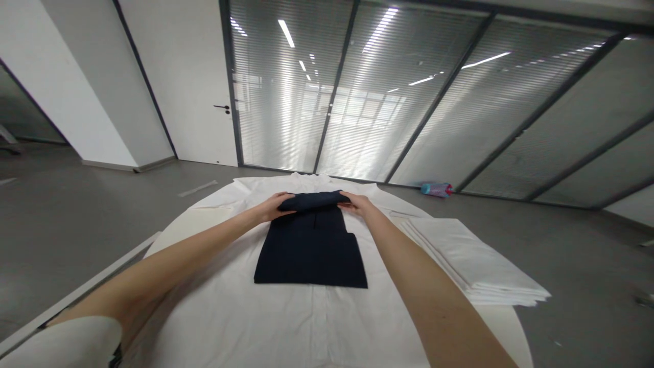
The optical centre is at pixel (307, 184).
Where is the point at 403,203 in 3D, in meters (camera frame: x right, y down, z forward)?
(0.383, 0.103, 0.648)

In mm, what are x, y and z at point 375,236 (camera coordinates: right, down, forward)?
(145, 147, 344)

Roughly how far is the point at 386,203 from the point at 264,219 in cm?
46.5

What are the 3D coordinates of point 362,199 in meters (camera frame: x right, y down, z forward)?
(0.151, 0.054, 0.446)

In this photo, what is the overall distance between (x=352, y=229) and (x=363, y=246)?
0.07 metres

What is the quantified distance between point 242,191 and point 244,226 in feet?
0.86

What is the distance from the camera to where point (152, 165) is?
86.17 inches

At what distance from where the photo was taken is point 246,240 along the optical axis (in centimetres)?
37.9

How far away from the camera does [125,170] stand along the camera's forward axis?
203.6 centimetres

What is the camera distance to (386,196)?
0.68m

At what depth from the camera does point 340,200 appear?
513 millimetres

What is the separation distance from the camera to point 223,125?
1990 mm

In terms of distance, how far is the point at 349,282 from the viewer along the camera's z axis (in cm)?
31.7

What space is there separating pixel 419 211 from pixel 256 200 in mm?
592

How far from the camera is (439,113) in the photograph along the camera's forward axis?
2.75 m

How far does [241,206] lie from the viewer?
19.86 inches
